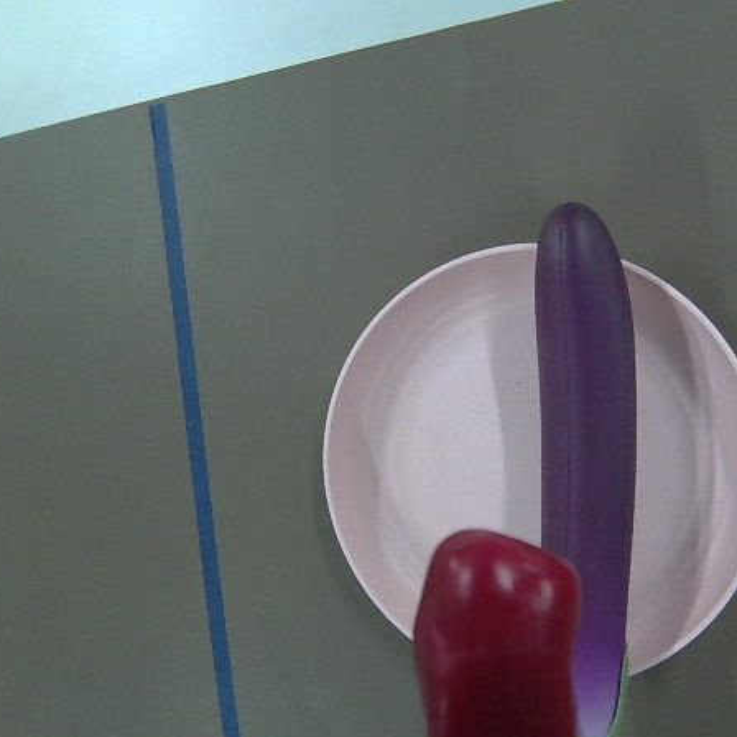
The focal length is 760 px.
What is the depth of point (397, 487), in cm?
38.0
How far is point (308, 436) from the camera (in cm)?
40.1
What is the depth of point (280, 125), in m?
0.397
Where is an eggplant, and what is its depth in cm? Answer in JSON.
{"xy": [586, 339], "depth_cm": 30.4}
